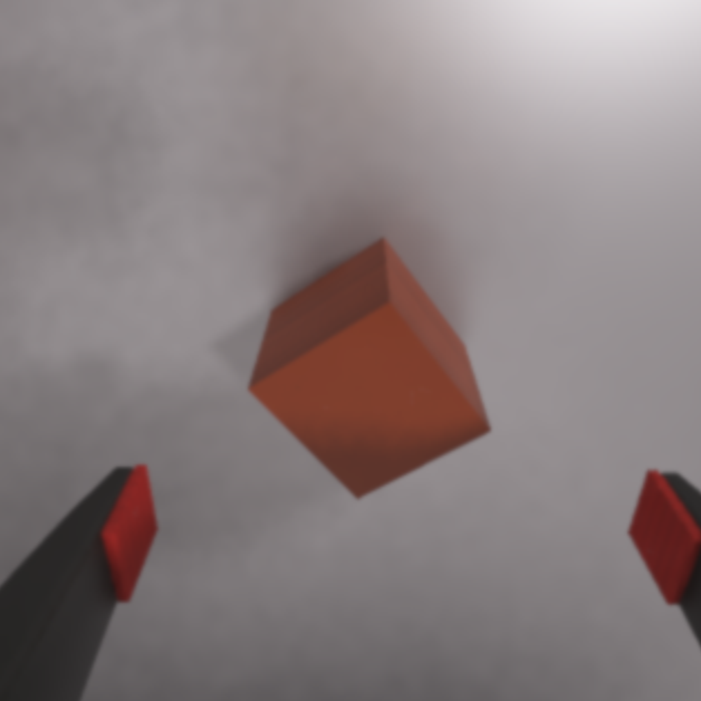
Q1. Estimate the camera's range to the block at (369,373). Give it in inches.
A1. approximately 5.1 inches

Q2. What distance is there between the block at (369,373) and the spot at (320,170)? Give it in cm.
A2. approximately 5.6 centimetres

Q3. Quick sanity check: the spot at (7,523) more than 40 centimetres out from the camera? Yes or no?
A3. no

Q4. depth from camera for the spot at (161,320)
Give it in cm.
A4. approximately 16.8 centimetres

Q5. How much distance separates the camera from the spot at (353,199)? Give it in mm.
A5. approximately 144 millimetres

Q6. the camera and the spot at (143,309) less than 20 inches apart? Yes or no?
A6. yes

